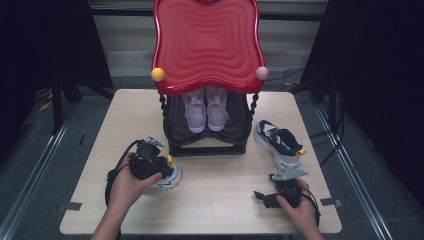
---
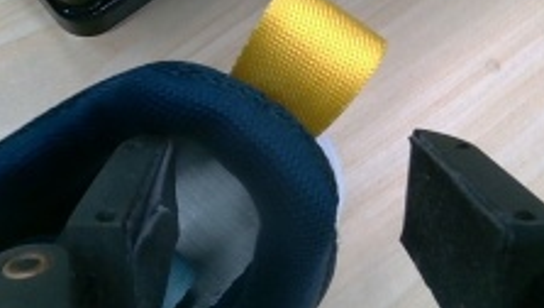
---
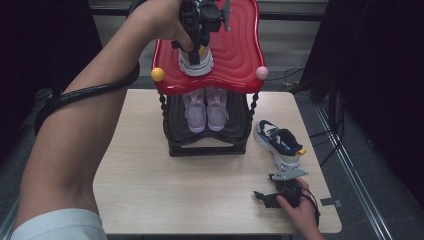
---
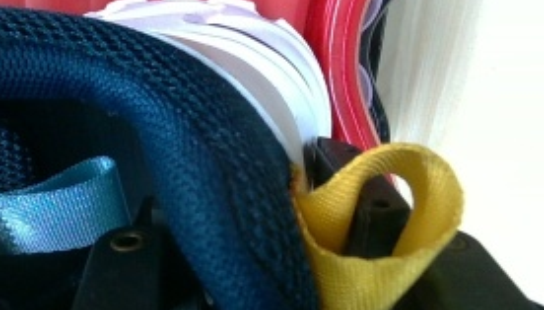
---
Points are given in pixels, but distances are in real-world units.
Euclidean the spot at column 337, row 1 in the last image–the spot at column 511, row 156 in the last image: 36cm.
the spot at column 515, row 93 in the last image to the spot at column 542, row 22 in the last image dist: 7cm.
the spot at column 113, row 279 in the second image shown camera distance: 7cm.
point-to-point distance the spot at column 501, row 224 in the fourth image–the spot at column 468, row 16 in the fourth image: 21cm.
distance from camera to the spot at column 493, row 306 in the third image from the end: 8cm.
